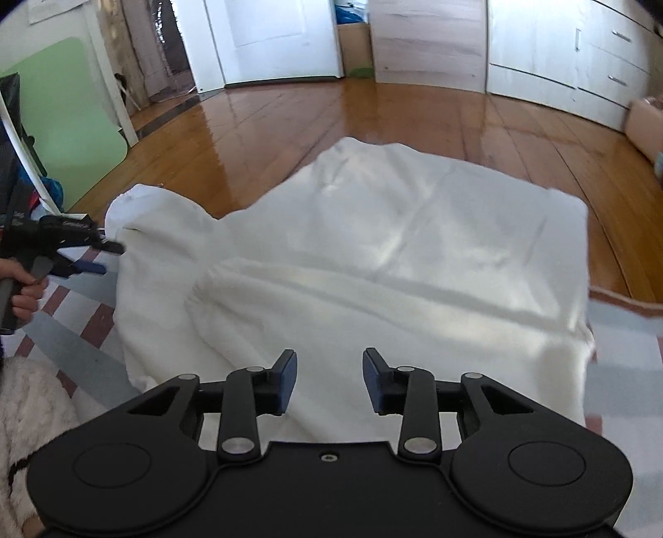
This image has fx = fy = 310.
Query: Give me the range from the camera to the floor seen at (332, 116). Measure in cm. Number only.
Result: 78.2
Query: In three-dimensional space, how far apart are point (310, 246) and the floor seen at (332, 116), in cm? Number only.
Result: 58.5
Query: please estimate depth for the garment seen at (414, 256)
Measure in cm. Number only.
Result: 36.1
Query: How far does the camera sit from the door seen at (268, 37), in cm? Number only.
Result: 107.2
